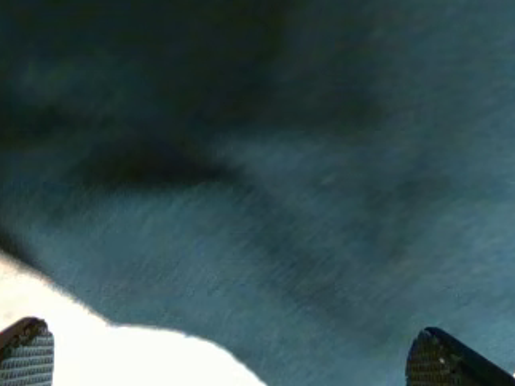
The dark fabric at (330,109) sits 47mm from the gripper's fingertips.
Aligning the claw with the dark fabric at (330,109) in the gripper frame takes 17mm to the right and 41mm up.
